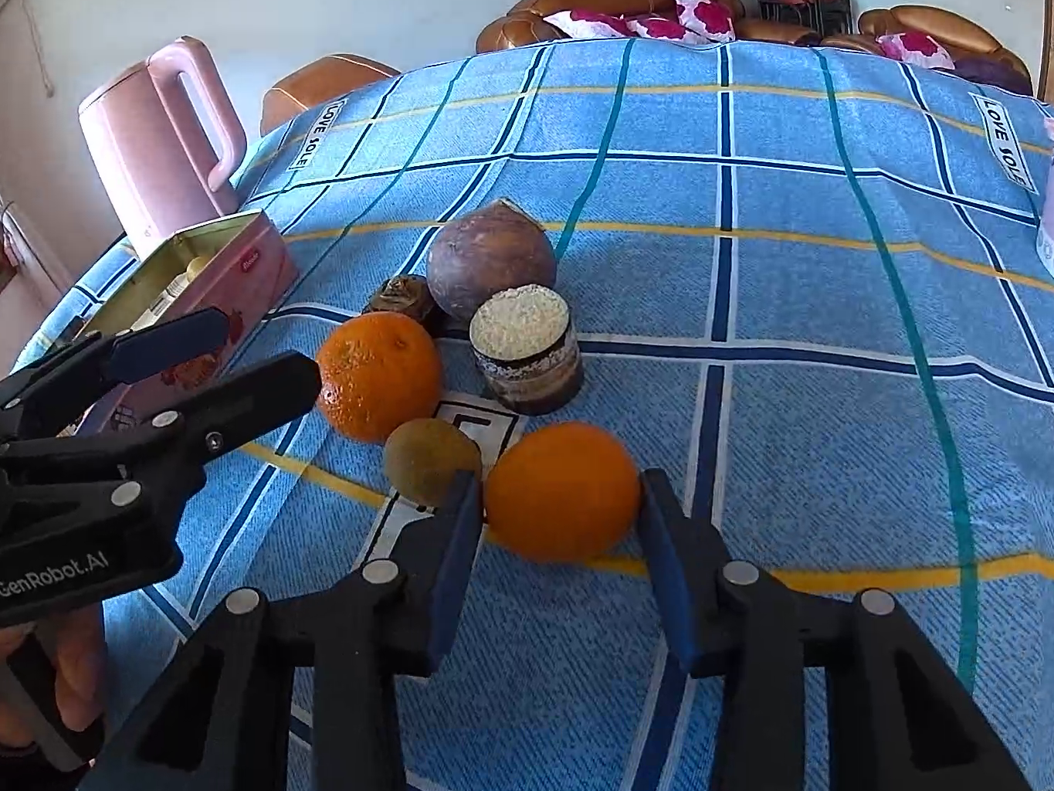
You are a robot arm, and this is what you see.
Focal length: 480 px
What gripper opening do I need for the orange at (564,490)?
1) 0.075 meters
2) 0.019 meters
3) 0.147 meters
4) 0.038 meters
4)
Along the viewing direction, how far away is the orange at (564,490)?
1) 0.185 meters
2) 0.106 meters
2)
